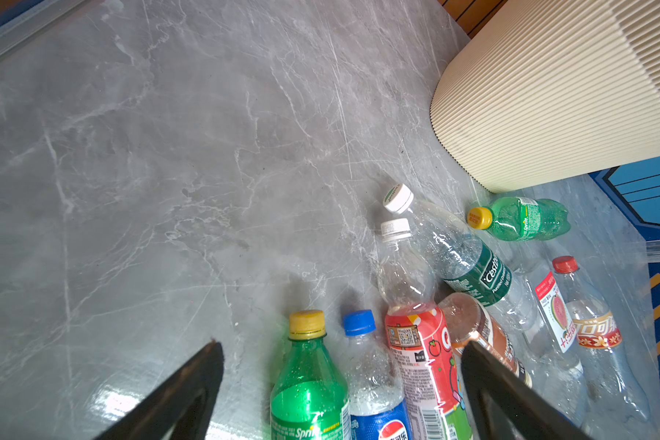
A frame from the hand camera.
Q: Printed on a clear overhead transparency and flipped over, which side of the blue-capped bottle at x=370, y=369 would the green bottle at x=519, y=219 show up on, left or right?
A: Left
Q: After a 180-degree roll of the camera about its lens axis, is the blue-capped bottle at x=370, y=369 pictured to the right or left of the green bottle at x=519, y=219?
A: Right
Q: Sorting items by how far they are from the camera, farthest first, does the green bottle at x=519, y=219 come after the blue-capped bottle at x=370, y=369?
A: No
